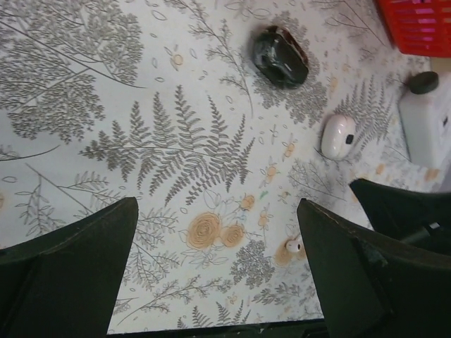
Moving straight along its axis, the tool tip reaches the level of the earbud at (x=293, y=246) after 7.1 cm.
The earbud at (x=293, y=246) is positioned to the gripper's right.
